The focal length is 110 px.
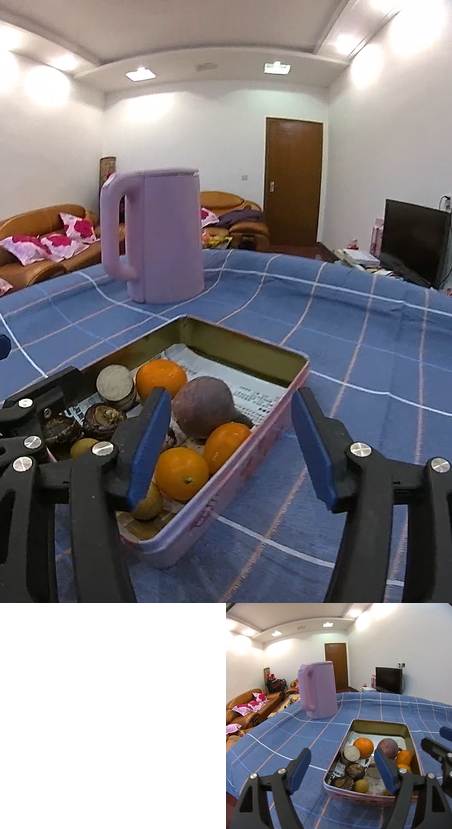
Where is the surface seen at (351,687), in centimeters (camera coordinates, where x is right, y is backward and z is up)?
(51.4, -432.8, 118.6)

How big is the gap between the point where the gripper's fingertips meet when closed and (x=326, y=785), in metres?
0.055

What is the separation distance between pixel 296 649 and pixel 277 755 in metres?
4.443

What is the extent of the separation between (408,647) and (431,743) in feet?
5.873

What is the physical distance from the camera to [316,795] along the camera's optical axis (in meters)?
0.138

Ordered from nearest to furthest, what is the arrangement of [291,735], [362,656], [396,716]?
[291,735]
[396,716]
[362,656]

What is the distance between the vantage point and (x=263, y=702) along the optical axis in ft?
7.514

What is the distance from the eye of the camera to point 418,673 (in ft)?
3.644

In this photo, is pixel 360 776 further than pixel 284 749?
No

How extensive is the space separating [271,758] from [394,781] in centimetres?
26.4

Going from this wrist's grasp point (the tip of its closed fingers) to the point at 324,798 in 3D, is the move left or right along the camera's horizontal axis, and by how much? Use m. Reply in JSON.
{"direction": "left", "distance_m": 0.028}

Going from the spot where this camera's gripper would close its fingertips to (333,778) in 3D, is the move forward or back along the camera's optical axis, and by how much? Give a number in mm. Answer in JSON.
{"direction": "forward", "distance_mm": 35}

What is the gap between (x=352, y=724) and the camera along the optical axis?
27.6 centimetres

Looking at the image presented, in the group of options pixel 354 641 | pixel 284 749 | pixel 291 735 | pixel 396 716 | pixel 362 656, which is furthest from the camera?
pixel 354 641

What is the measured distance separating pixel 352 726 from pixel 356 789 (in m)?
0.167

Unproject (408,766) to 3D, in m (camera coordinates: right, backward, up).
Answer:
(0.136, -0.157, -0.096)

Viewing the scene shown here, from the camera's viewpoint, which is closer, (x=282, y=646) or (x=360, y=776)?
(x=360, y=776)

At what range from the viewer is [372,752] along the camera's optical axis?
205 millimetres

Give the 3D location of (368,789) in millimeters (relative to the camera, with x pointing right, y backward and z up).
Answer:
(46, -134, -115)

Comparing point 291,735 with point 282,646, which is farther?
point 282,646

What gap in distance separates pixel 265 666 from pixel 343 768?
4.859 meters

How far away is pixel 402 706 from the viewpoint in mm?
398

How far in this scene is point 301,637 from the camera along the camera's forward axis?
3185mm

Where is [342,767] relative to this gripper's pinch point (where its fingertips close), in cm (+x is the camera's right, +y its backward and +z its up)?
(0.3, -6.2, -5.7)

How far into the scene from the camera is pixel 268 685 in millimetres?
3177

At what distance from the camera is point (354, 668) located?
367.5cm

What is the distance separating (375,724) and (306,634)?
462.9 cm
